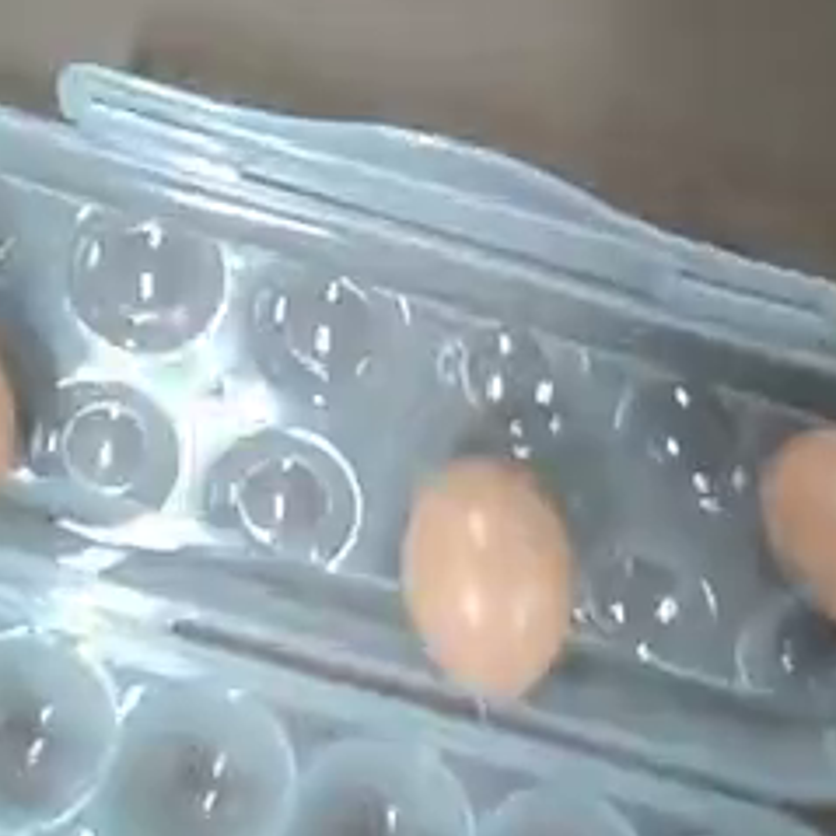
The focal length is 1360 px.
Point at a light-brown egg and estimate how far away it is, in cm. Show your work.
Pixel: (484, 536)
Opposite edges: (487, 459), (487, 694)
Size in pixels = 694 − 459 = 235 px
Actual size ≈ 5.7 cm
Distance from the camera = focal length × actual size ÷ size in pixels = 1360 × 5.7 ÷ 235 = 33.0 cm
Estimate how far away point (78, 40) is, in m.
0.334
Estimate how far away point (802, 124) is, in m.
0.330
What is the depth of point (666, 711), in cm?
35.7
